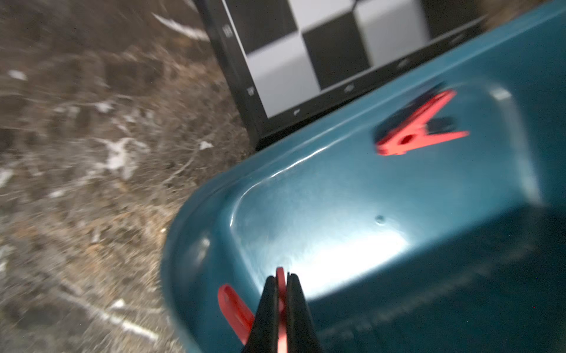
How far away does the spot at pixel (x=119, y=309) sit from the point where this was shot?
1: 3.7 inches
2: 6.4 inches
3: 10.9 inches
4: 18.8 inches

2

I want to know how far the spot at pixel (x=85, y=301) is from the camera.
1: 14.9 inches
2: 6.3 inches
3: 9.7 inches

2

nearer the camera? the spot at pixel (x=61, y=156) or the spot at pixel (x=244, y=111)
1: the spot at pixel (x=244, y=111)
2: the spot at pixel (x=61, y=156)

1

In three-dimensional space, how far apart are the spot at pixel (x=61, y=156) and the spot at pixel (x=455, y=174)?
1: 11.4 inches
2: 21.0 inches
3: 38.5 inches

1

Who's closer to the camera, the spot at pixel (x=455, y=174) or the spot at pixel (x=254, y=84)?
1: the spot at pixel (x=455, y=174)
2: the spot at pixel (x=254, y=84)

2

